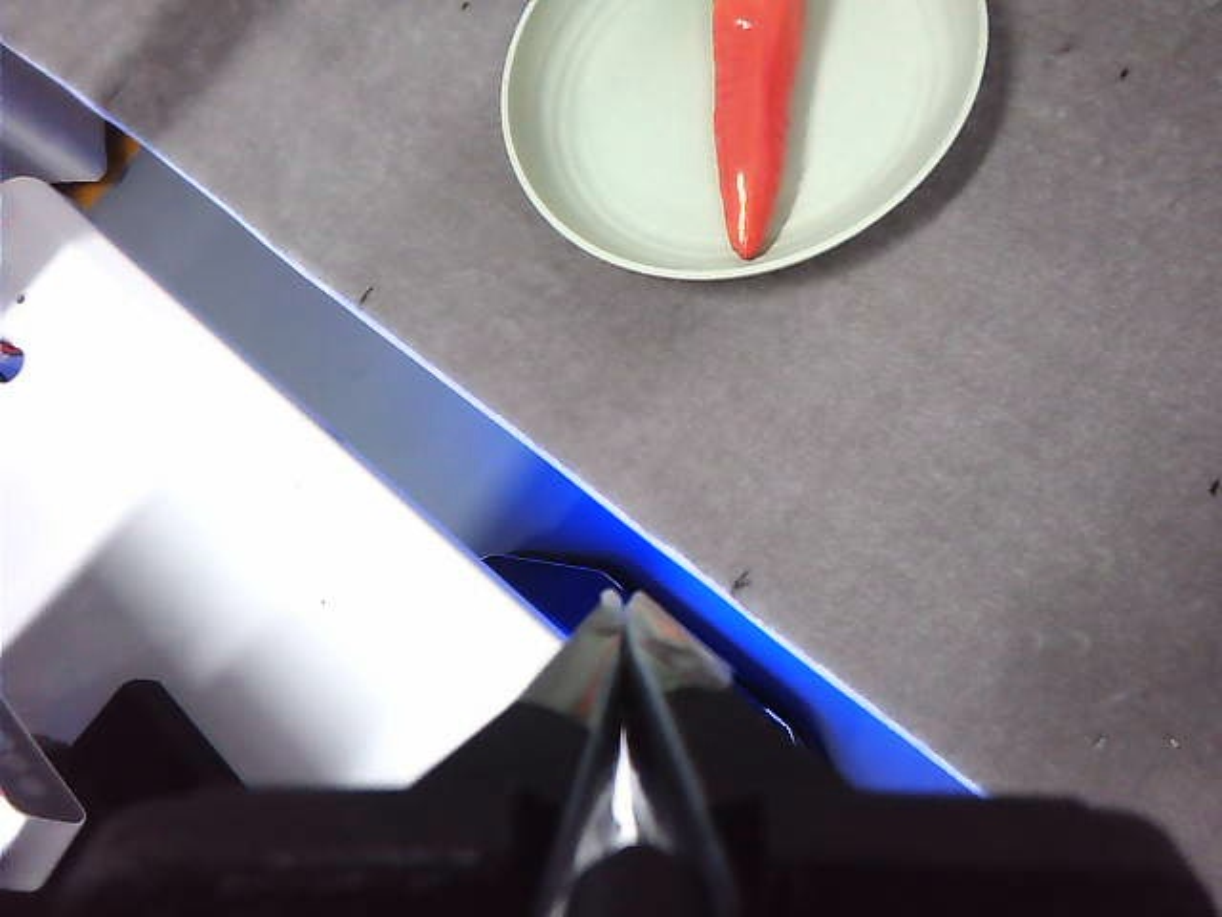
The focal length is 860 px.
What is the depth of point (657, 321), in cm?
36.0
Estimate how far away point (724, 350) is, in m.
0.35
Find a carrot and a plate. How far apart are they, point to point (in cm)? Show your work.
Carrot: pixel (758, 106), depth ≈ 33.8 cm
Plate: pixel (631, 134), depth ≈ 38.6 cm
Difference across the image ≈ 5.0 cm
Depth difference = 38.6 − 33.8 = 4.8 cm
Distance = √(difference across the image² + depth difference²) = √(5.0² + 4.8²) = 6.9 cm
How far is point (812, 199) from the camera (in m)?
0.35
